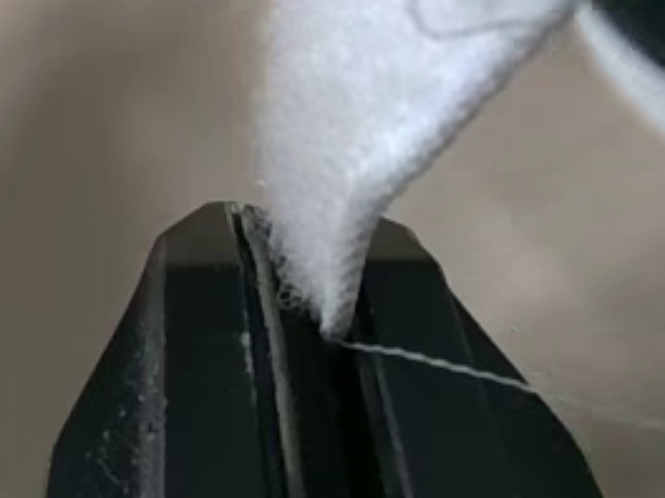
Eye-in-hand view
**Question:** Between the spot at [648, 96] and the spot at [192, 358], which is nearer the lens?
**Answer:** the spot at [192, 358]

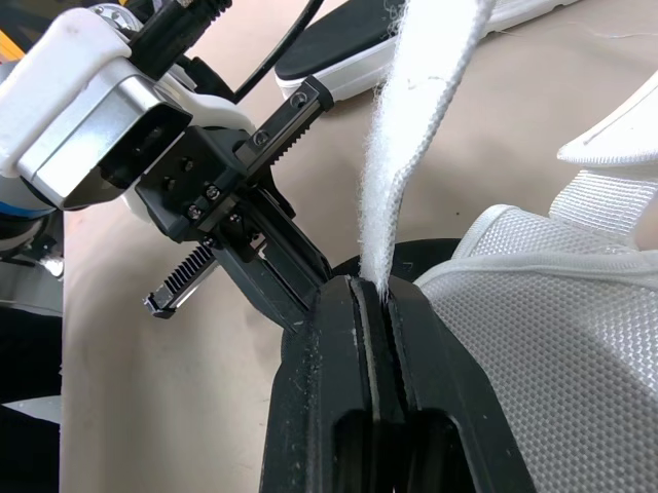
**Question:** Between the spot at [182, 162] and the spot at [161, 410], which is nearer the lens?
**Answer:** the spot at [182, 162]

